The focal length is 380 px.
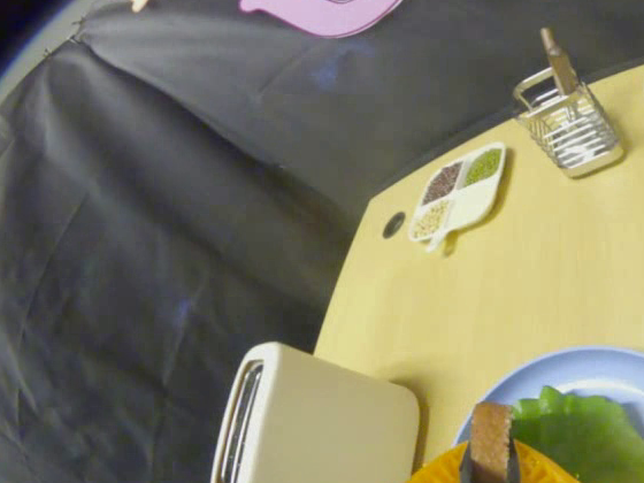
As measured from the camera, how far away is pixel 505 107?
59.1 centimetres

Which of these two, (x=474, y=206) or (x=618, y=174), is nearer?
(x=618, y=174)

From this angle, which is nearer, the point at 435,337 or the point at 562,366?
the point at 562,366

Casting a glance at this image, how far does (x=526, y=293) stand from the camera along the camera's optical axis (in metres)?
0.30

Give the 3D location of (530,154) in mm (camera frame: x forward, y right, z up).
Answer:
(421, 253, 138)

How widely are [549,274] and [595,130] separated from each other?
17.4 centimetres

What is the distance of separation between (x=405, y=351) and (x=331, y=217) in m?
0.60

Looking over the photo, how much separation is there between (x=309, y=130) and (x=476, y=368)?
2.183 feet

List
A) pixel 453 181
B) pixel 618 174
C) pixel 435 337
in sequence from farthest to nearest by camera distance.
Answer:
1. pixel 453 181
2. pixel 435 337
3. pixel 618 174

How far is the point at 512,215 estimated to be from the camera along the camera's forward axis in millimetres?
381

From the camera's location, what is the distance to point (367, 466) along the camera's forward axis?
0.873ft

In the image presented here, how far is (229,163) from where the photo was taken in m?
0.90

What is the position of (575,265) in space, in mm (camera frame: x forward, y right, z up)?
(266, 212, -18)

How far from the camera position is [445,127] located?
2.229 feet

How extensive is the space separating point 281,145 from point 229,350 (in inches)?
20.24

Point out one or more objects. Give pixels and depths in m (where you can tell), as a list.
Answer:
- leafy greens (607, 455)
- cream toaster (306, 449): 0.254 m
- wire holder (567, 123)

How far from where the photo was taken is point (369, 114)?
0.71 meters

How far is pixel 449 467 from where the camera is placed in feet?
0.33
